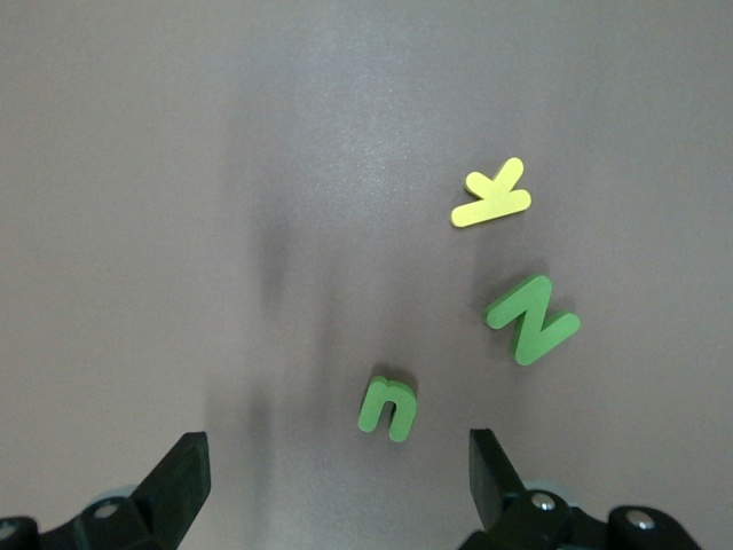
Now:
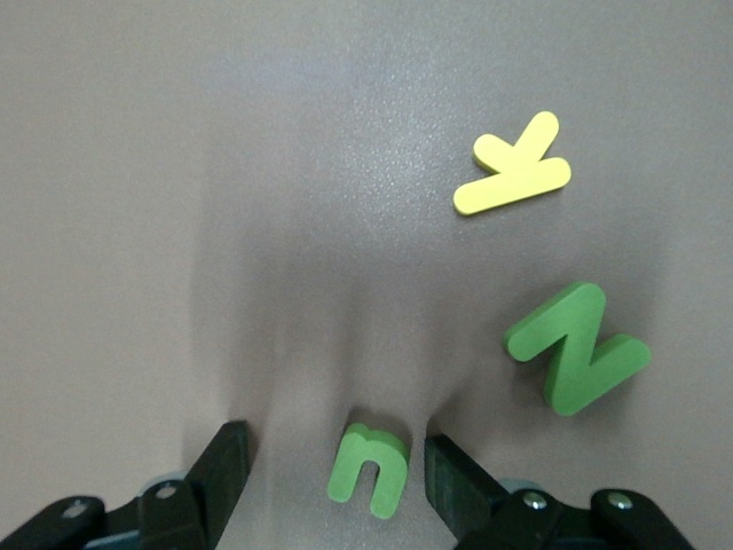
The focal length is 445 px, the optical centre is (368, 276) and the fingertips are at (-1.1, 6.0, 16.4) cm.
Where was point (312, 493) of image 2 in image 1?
[346, 425]
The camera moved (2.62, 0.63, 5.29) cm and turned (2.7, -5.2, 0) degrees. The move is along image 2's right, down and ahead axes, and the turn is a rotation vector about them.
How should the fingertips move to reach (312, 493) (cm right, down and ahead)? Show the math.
In image 1: (346, 425)
Lens distortion: small
With the camera's turn undone = (346, 425) rotated by (-2.7, 5.2, 0) degrees = (386, 449)
Shift in x = 386 - 312 = 74 px
Pixels from centre = 386 - 368 = 18 px
Depth = (focal length · move right - pixels from centre · move ahead) / shift = (445 · 2.62 - 18 · 5.29) / 74 = (1165.9 - 95.22) / 74 = 1070.68 / 74 = 14.5 cm
Right of the camera = (x - centre x) · depth / focal length = (312 - 368) · 14.5 / 445 = -1.8 cm
Down from the camera = (y - centre y) · depth / focal length = (493 - 276) · 14.5 / 445 = 7.1 cm
From the fingertips = (right, down, depth) - fingertips = (-1.8, 7.1, 14.5) - (-1.1, 6.0, 16.4) = (-0.7, 1.1, -1.9) cm
Would closing now pinch that exact spot? yes
